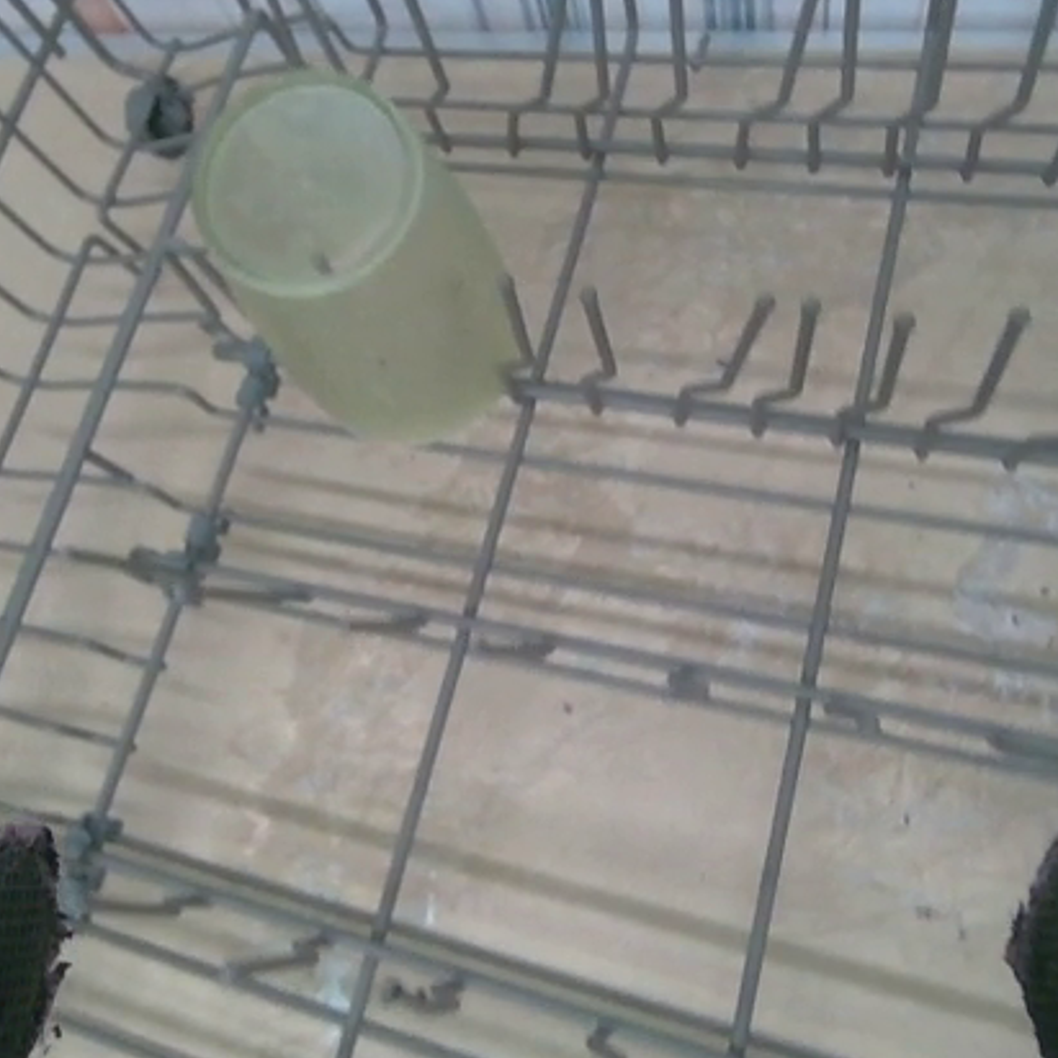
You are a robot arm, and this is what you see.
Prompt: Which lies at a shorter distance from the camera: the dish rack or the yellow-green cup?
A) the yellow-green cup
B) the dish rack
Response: A

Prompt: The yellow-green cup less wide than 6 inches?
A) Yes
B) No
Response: A

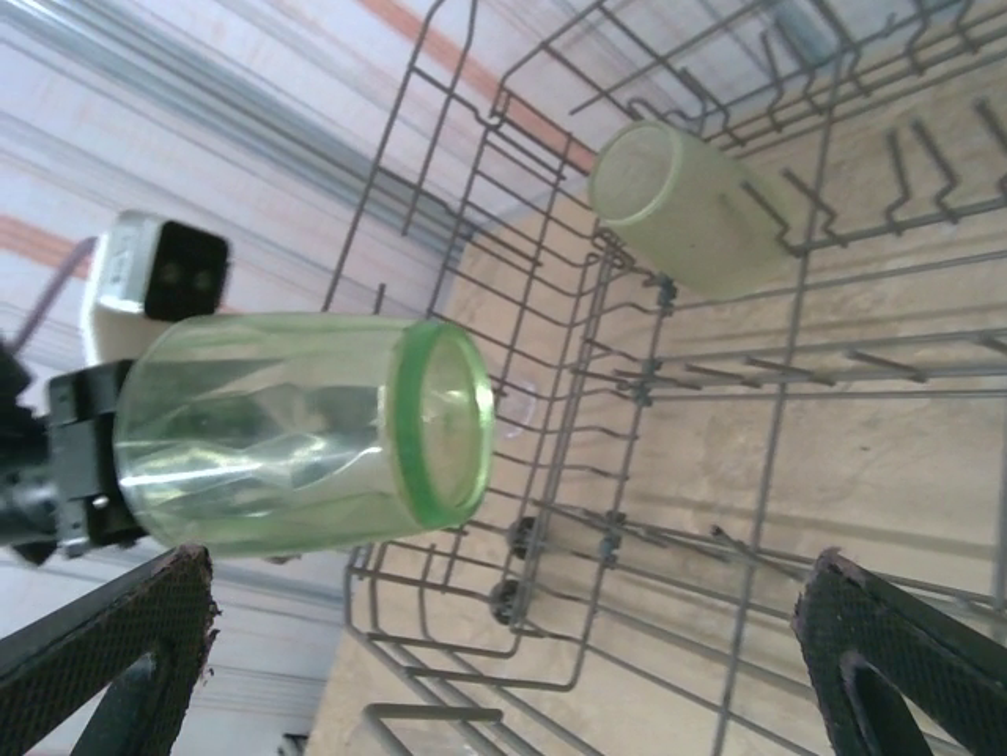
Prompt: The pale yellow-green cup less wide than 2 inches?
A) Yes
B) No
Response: B

